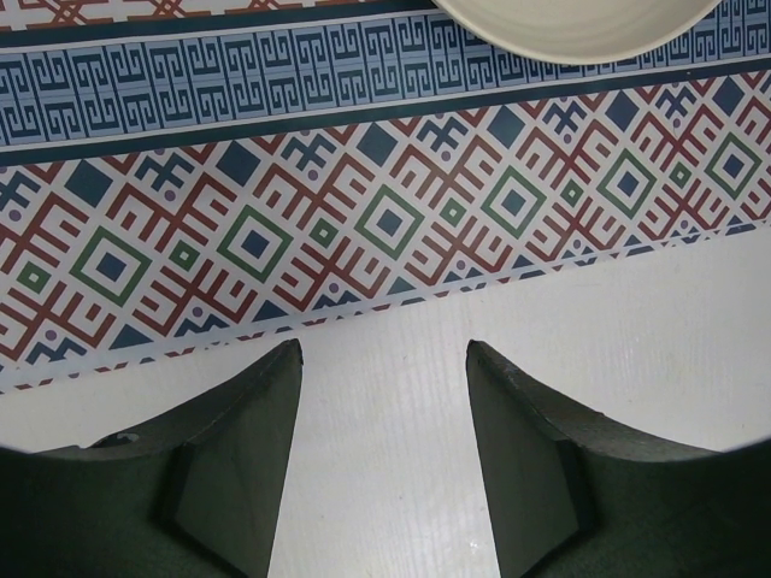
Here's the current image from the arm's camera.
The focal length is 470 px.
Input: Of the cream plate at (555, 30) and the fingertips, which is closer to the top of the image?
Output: The cream plate at (555, 30) is nearer the top of the image than the fingertips.
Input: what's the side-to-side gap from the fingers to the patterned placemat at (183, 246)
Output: About 88 mm left.
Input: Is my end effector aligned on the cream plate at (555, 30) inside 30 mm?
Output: No.
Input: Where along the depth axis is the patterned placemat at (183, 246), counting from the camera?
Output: About 206 mm.
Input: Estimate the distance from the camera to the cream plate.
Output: It's roughly 201 mm from the lens.
